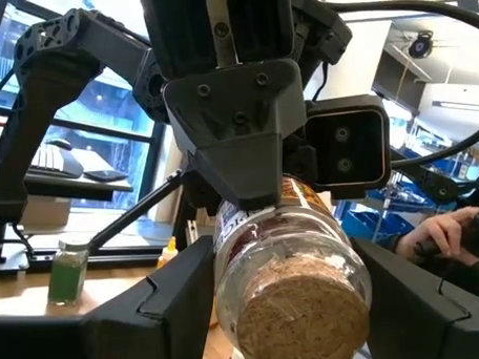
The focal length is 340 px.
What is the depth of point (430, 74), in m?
4.434
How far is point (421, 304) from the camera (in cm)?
6.7
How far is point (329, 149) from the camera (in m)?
0.191
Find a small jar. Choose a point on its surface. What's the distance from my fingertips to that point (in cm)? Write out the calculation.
Where the fingertips would meet: pixel (281, 251), depth ≈ 11.0 cm
Small jar: pixel (70, 260), depth ≈ 52.7 cm
Ahead = object depth - fingertip depth = 52.7 - 11.0 = 41.7 cm
Right of the fingertips ≈ -29.0 cm
Down from the fingertips ≈ 8.8 cm
Total distance = √(ahead² + right² + down²) = √(41.7² + (-29.0)² + 8.8²) = 51.5 cm
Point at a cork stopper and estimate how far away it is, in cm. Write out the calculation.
Pixel: (302, 326)
Edges: (238, 317), (368, 317)
Apparent size = 368 - 238 = 130 px
Physical size ≈ 2.8 cm
Depth = focal length · physical size / apparent size = 340 · 2.8 / 130 = 7.3 cm
